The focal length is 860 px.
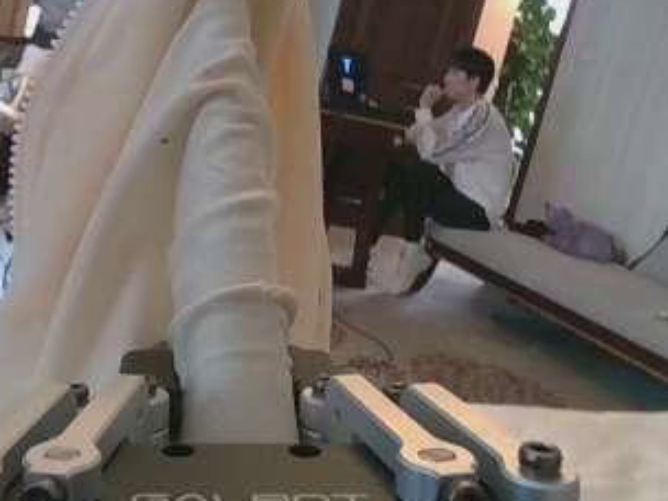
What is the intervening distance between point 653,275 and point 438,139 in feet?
3.511

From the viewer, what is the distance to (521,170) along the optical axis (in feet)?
15.747

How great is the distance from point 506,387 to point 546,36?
2.208 meters

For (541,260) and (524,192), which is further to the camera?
(524,192)

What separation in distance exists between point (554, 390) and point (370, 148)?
4.060 feet

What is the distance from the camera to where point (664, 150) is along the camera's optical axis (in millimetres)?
4079

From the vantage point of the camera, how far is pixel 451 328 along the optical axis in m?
3.818

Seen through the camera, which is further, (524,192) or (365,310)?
(524,192)

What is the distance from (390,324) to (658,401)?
3.411 ft

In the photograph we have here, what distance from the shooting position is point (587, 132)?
14.594ft

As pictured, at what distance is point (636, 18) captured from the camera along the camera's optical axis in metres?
4.233

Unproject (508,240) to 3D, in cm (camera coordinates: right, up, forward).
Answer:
(73.7, 5.2, 391.4)

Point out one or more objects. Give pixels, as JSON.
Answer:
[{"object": "cream fabric", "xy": [168, 124]}]

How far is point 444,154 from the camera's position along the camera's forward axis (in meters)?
4.044

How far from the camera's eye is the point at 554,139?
4.625 m

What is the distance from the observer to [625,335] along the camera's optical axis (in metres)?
3.310

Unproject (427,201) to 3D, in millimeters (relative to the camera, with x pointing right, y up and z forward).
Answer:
(416, 235, 4088)
